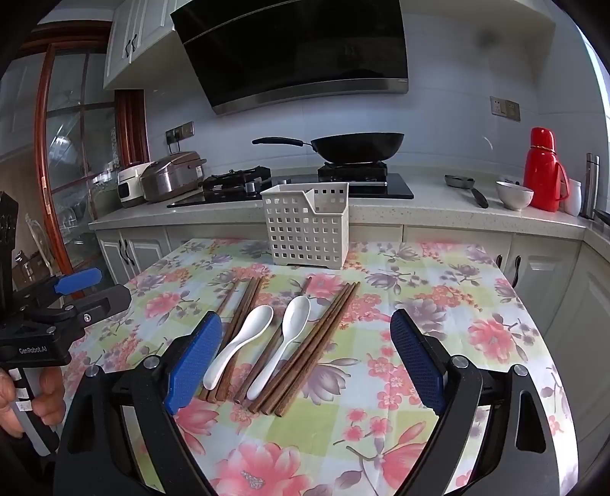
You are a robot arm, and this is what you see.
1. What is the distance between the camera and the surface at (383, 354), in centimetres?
24.3 cm or so.
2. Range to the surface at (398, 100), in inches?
Approximately 31.8 in.
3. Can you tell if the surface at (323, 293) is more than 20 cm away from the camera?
yep
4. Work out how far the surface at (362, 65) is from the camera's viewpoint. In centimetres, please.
Roughly 66.8 cm.
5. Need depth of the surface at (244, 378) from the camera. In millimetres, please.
I'd estimate 227 mm.
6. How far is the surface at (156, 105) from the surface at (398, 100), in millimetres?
Roughly 1484 mm.
